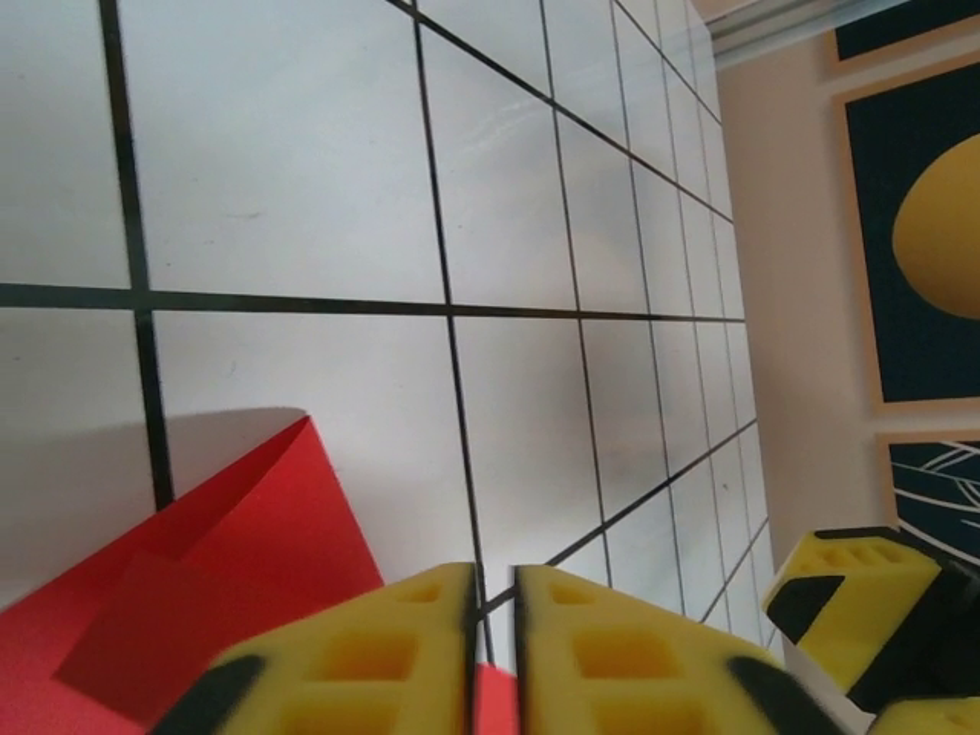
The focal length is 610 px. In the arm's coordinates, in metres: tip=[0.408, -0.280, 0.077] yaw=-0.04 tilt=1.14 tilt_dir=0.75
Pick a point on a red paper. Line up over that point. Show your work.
Red paper: pixel (280, 496)
Spot straight below the gripper: (259, 571)
Error right in the image ≈ 0.004 m
Error up in the image ≈ 0.015 m
Image right, in the arm's axes = (cos(yaw), sin(yaw)) = (cos(-0.04), sin(-0.04)) = (0.999, -0.040)
Image up, in the arm's axes = (-sin(yaw), cos(yaw)) = (0.040, 0.999)
Move = error right · image right + error up · image up = 0.004 · (0.999, -0.040) + 0.015 · (0.040, 0.999) = (0.005, 0.015) m
Goal = tip + move = (0.408, -0.280) + (0.005, 0.015) = (0.413, -0.265) m
Distance to move = √(0.005² + 0.015²) = 0.016 m
Lined up to begin with (within 0.02 m)? 0.016 < 0.02, so yes
